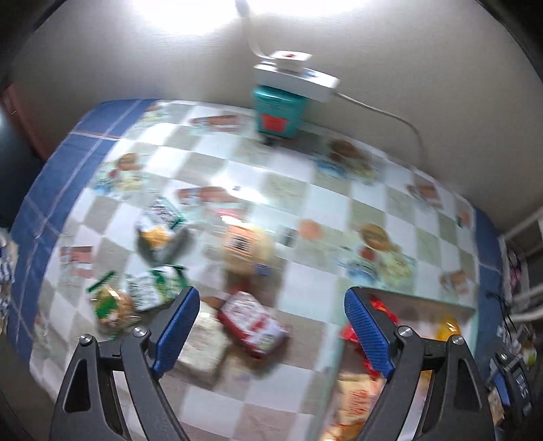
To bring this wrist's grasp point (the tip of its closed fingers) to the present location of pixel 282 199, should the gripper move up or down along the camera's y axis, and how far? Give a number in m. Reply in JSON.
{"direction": "up", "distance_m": 0.081}

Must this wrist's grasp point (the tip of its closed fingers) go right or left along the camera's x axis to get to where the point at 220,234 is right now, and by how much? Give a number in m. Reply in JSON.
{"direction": "left", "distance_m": 0.052}

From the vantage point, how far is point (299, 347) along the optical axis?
21.7cm

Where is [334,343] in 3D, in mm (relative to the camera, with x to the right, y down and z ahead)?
(78, 134, 221)

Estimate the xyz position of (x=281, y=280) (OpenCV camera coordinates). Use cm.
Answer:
(1.4, 5.7, 24.7)

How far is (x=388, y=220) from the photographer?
0.298 metres

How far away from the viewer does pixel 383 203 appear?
310 millimetres

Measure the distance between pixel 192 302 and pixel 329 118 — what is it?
1.268 feet

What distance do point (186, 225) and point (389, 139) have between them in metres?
0.394

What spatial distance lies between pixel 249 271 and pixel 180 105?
391mm

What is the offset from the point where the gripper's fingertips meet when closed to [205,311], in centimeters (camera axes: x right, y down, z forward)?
(-7.3, 5.4, 8.4)

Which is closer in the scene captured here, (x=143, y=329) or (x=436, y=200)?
(x=143, y=329)

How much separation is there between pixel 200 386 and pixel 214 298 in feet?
0.374

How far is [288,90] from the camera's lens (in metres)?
0.261

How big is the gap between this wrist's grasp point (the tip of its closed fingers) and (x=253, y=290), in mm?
115

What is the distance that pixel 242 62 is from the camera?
0.916ft

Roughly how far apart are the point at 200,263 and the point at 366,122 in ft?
1.224

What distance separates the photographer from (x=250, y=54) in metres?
0.263

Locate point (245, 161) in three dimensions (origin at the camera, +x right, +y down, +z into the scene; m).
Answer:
(-0.039, -0.112, 0.314)

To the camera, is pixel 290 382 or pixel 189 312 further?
pixel 290 382

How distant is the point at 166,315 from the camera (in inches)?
3.29

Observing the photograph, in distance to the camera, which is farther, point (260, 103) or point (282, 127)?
point (282, 127)

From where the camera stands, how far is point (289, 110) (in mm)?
280

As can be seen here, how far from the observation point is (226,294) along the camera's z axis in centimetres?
23.4

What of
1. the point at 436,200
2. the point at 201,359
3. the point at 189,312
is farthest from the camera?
the point at 436,200

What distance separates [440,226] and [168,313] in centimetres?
44.3

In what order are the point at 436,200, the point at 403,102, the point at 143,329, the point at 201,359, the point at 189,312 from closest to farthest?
1. the point at 143,329
2. the point at 189,312
3. the point at 201,359
4. the point at 403,102
5. the point at 436,200
